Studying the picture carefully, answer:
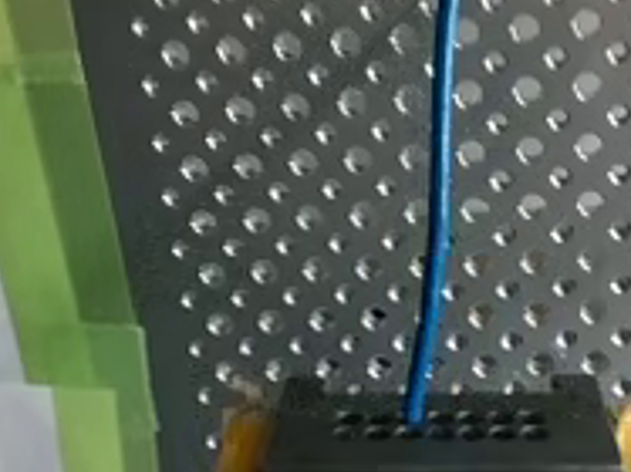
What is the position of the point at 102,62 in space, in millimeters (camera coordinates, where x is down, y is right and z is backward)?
(-60, -73, -370)

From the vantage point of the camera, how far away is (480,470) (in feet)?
0.370

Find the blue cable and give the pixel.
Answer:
[440, 183]

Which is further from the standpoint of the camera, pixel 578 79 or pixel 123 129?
pixel 123 129

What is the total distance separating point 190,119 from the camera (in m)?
0.370

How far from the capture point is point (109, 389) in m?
0.409

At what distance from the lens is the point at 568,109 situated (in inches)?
13.26

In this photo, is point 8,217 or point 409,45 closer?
point 409,45

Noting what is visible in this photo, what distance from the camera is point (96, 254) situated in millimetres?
393

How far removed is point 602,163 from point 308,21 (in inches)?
4.33

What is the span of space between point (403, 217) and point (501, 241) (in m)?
0.036

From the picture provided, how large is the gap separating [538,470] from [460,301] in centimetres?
25.4

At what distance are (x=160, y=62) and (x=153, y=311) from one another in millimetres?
94

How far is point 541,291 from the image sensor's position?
1.171 ft

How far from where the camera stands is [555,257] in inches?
13.86

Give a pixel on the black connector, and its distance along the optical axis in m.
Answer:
(440, 453), 0.116 m

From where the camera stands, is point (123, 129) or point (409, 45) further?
point (123, 129)

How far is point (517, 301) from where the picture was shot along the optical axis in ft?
1.181

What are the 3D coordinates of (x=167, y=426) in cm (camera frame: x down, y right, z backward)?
(7.6, -5.9, -40.8)
